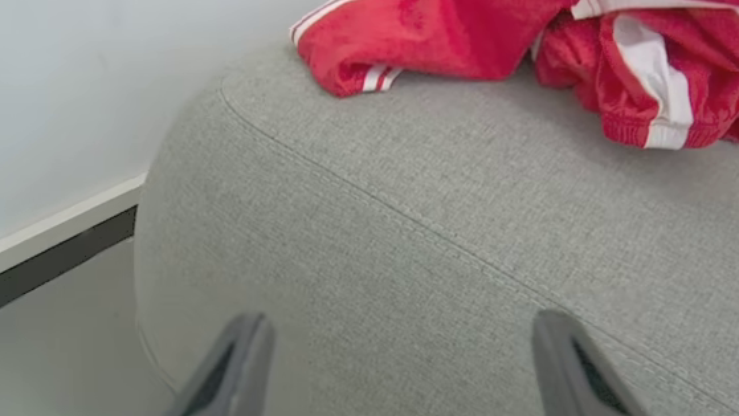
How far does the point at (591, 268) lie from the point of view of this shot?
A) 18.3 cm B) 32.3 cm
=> B
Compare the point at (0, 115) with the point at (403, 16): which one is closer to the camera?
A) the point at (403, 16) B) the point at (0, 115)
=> A
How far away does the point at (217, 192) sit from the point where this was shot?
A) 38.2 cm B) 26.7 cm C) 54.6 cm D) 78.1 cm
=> A
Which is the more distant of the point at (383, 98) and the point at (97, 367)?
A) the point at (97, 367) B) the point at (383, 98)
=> A
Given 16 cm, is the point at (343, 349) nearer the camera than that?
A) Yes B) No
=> B
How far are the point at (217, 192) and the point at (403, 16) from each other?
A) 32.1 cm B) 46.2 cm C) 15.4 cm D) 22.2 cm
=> C
